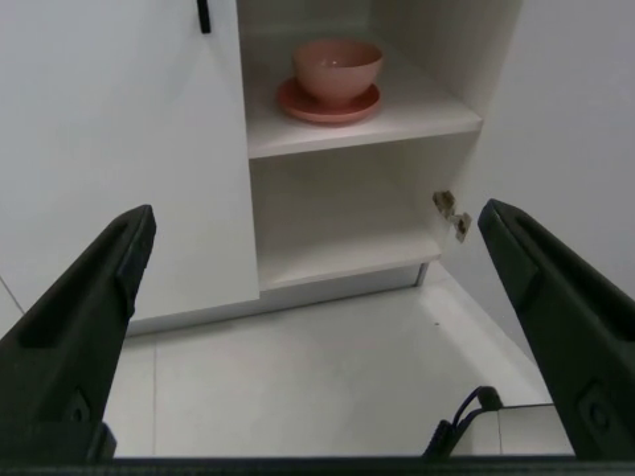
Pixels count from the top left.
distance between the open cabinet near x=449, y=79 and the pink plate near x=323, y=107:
24 cm.
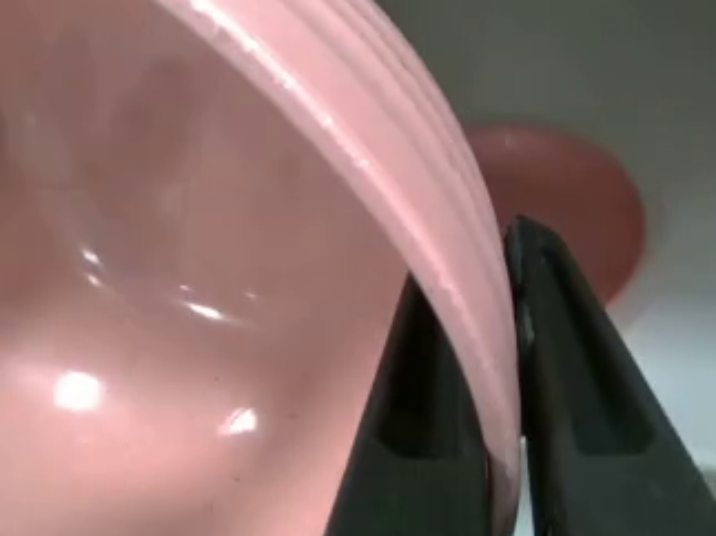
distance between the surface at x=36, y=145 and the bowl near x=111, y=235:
2 cm.
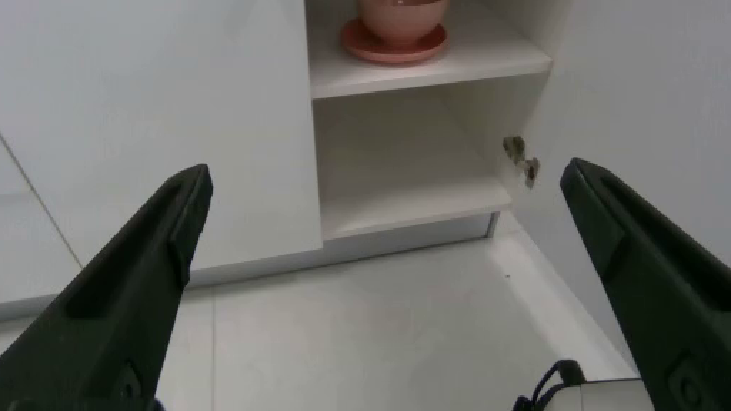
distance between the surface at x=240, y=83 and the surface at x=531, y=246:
64 cm.
